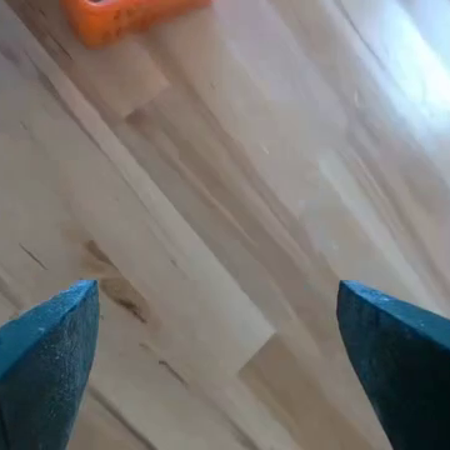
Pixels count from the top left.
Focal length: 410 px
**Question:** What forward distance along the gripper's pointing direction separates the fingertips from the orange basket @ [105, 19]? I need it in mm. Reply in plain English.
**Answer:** Looking down the gripper's axis, the fingertips are behind the orange basket @ [105, 19] by 97 millimeters.

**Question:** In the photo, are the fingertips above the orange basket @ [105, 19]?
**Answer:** No.

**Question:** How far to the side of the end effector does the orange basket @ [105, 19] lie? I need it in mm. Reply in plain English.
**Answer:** Relative to the jaws, the side-to-side position of the orange basket @ [105, 19] is 44 millimeters to the left.

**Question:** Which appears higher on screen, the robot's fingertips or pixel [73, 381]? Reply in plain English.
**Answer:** In the picture, the robot's fingertips appear higher than pixel [73, 381].

